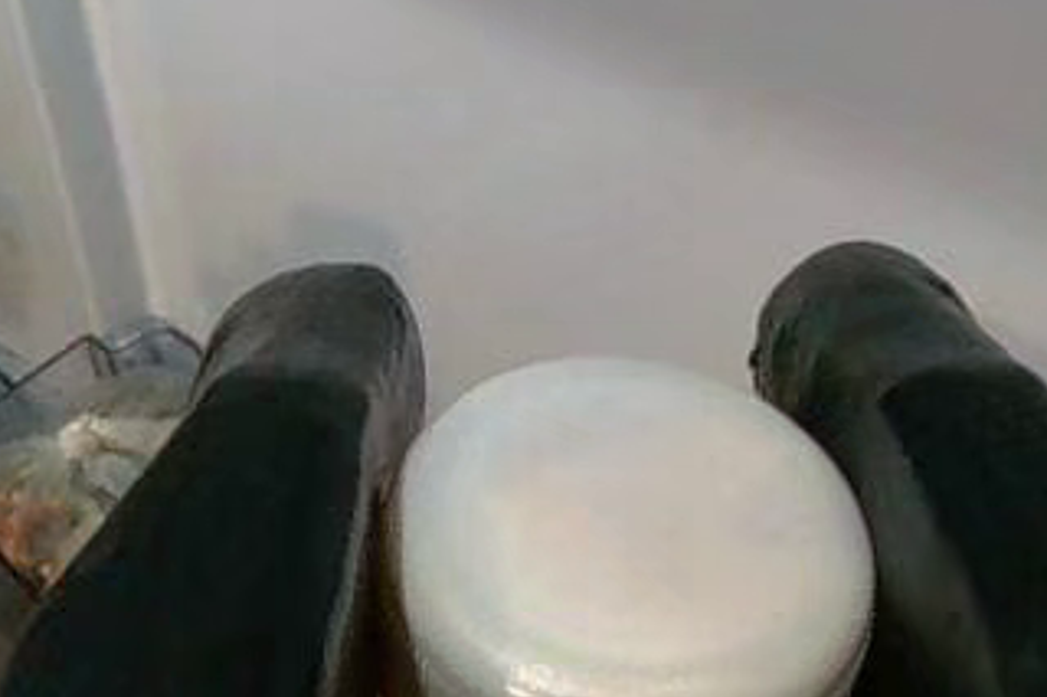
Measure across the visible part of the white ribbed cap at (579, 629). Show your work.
True span ≈ 2.4 cm
Opposite edges: (404, 629), (865, 629)
Span in the image = 865 - 404 = 461 px
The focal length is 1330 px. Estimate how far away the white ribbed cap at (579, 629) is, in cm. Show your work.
Distance from the camera = focal length · true span / span in the image = 1330 · 2.4 / 461 = 6.9 cm
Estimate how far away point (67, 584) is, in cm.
6.3
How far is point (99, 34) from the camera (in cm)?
49.1
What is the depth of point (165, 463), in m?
0.070
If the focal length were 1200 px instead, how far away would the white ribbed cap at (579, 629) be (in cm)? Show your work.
Distance from the camera = focal length · true span / span in the image = 1200 · 2.4 / 461 = 6.2 cm
